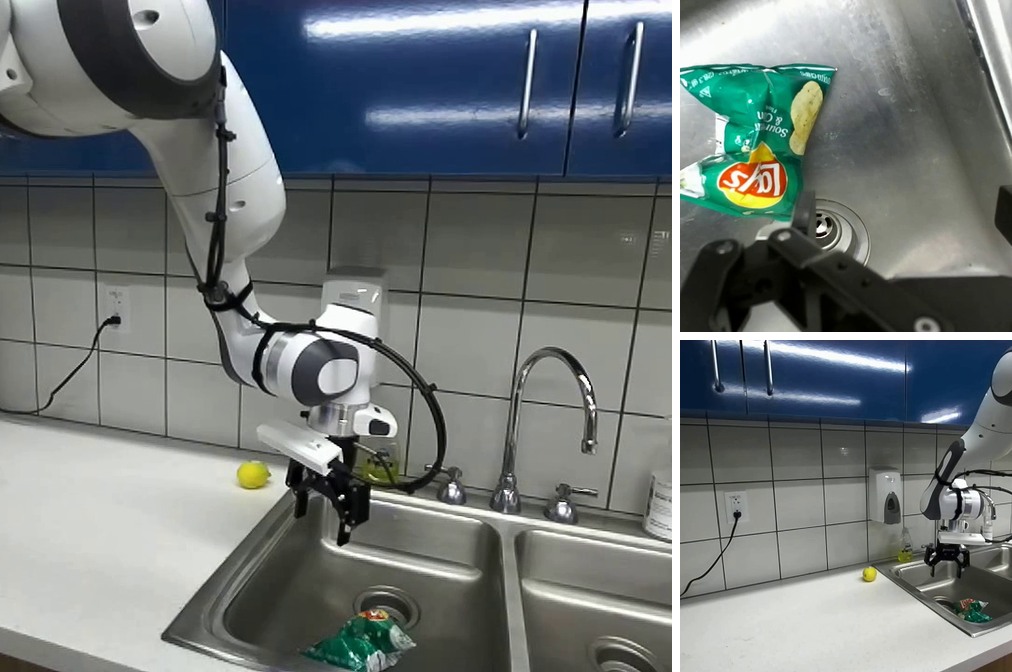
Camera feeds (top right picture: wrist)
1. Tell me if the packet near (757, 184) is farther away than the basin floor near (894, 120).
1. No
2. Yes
1
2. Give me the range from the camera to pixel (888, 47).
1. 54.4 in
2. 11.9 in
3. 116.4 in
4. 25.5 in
2
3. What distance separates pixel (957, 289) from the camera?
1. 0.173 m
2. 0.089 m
2
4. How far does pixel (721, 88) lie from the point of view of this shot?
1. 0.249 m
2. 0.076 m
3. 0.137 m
1
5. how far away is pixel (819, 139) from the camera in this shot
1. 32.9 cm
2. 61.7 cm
1
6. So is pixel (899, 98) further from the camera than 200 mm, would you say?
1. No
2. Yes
2
